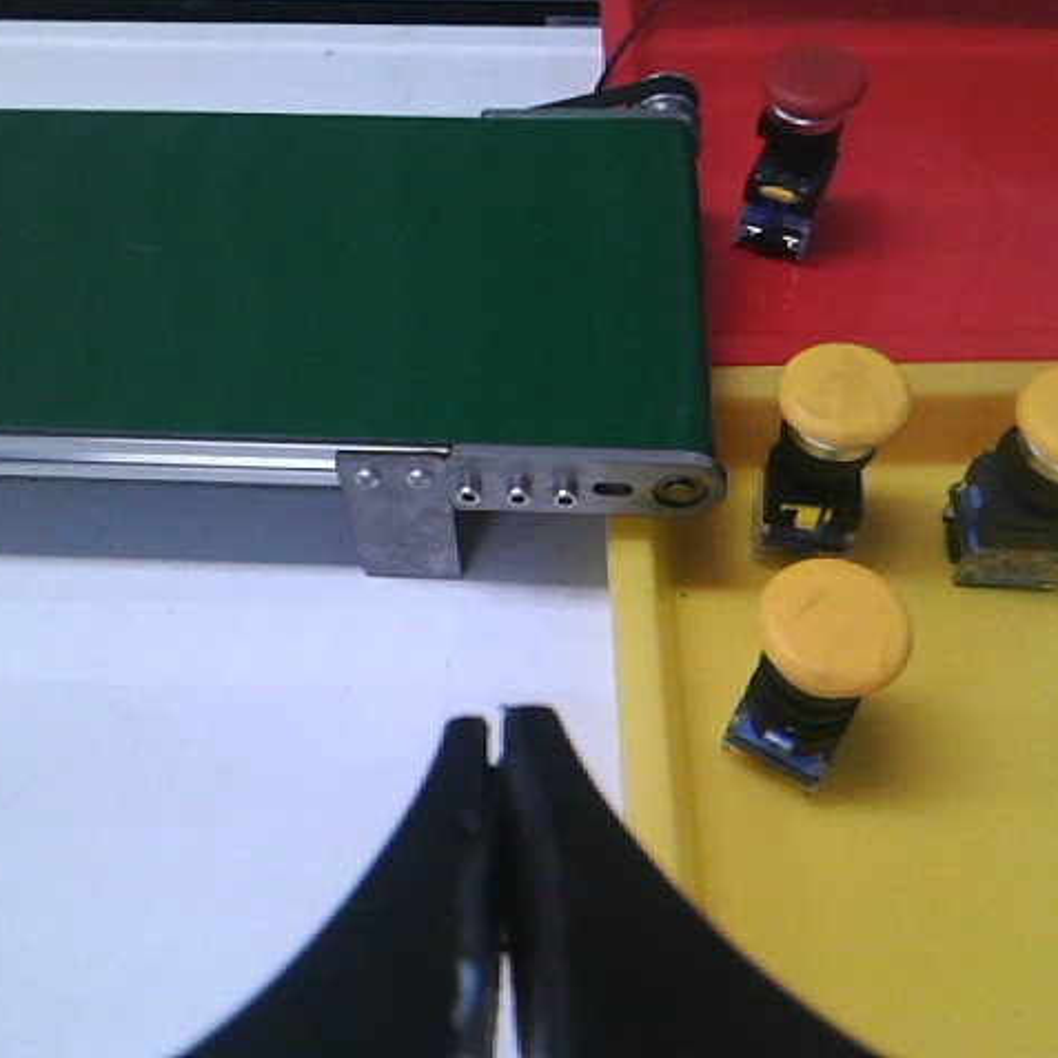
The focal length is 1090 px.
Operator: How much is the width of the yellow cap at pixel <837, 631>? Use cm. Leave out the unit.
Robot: 3.6
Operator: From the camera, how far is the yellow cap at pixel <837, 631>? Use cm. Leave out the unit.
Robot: 27.0
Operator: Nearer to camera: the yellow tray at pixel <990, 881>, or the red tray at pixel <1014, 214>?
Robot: yellow tray
